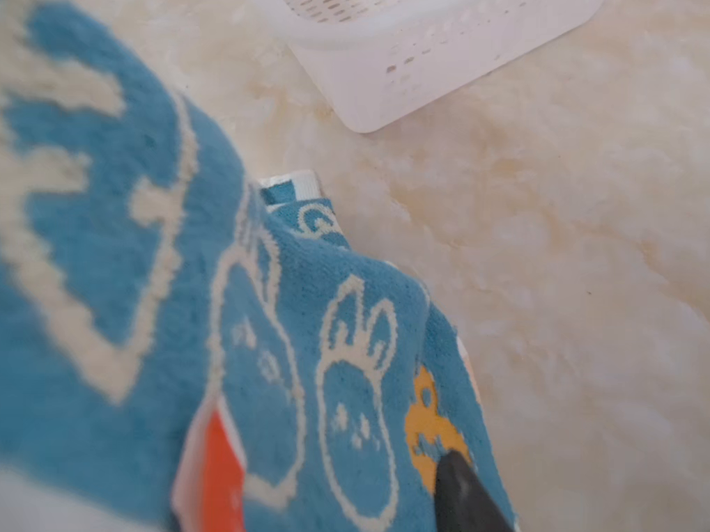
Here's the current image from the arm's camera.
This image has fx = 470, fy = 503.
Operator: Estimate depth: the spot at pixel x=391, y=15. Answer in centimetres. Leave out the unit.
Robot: 19.0
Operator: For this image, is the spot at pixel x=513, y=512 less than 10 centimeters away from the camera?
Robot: Nope.
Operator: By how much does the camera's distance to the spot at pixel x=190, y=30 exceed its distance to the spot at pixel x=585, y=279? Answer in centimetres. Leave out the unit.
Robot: 12.2
